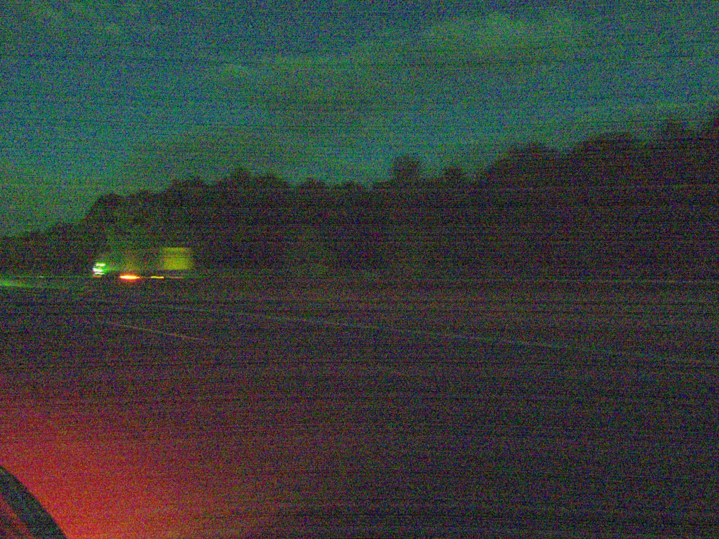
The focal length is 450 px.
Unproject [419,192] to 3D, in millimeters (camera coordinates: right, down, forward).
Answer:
(9107, -11287, 67606)

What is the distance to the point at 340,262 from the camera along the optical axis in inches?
2938

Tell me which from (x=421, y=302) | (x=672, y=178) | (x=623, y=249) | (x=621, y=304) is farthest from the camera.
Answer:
(x=672, y=178)

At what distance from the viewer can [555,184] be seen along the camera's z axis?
177 feet

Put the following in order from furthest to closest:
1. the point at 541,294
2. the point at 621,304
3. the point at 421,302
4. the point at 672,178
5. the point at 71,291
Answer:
the point at 672,178
the point at 71,291
the point at 421,302
the point at 541,294
the point at 621,304

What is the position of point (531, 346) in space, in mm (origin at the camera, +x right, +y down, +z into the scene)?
(3216, 1395, 8293)

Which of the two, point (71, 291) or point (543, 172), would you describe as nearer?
point (71, 291)

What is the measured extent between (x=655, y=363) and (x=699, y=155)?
1915 inches

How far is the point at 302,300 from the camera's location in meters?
15.1

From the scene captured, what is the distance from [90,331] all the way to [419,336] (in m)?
8.41

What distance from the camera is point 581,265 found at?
2205 inches

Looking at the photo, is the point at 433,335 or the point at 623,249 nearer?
the point at 433,335

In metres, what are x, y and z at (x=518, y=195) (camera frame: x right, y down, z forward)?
(19.96, -8.97, 55.54)

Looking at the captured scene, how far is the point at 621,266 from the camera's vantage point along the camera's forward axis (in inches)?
2055

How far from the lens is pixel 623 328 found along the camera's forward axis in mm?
8538

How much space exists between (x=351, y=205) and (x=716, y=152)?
159ft

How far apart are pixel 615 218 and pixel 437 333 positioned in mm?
47508

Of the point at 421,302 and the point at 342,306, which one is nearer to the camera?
the point at 421,302

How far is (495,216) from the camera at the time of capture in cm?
5842

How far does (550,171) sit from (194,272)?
44.4 m

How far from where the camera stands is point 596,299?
897cm

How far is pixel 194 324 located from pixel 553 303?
9.49 m

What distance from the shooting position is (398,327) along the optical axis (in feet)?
37.8
